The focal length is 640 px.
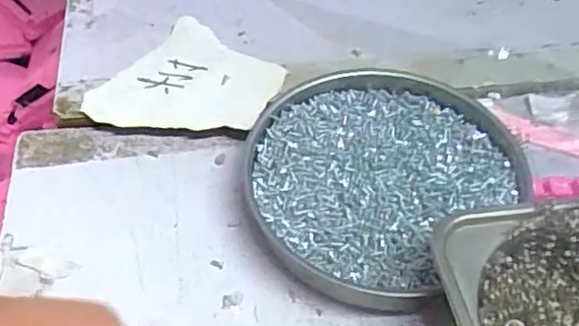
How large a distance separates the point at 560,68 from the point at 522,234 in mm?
162

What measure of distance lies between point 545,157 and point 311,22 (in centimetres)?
16.6

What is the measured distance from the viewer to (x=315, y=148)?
13.31 inches

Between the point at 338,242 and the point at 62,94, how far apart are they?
0.583 ft

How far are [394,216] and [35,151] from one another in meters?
0.192

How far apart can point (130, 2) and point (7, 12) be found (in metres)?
0.563

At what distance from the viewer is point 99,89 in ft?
1.195

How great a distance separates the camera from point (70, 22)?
1.322 ft

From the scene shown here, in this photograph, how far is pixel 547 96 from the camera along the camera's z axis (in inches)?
14.91

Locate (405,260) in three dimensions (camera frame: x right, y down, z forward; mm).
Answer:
(54, 45, 298)

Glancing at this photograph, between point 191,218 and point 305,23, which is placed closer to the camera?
point 191,218

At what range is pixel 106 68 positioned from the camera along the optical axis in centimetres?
37.5

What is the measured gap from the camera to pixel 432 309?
28.8 cm

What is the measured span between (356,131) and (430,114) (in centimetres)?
4.2

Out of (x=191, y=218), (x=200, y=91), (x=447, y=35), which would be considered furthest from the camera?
(x=447, y=35)

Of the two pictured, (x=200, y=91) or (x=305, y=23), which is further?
(x=305, y=23)

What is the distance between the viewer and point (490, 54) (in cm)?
39.1

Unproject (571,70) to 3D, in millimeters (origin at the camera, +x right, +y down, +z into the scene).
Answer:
(170, -56, 390)

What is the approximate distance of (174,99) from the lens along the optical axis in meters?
0.363

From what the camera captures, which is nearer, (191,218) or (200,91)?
(191,218)

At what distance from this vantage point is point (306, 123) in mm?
343

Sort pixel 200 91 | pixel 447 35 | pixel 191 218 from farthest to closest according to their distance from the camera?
pixel 447 35 → pixel 200 91 → pixel 191 218

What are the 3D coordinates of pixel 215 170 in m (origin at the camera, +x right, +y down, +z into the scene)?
(-0.040, 0.004, 0.343)
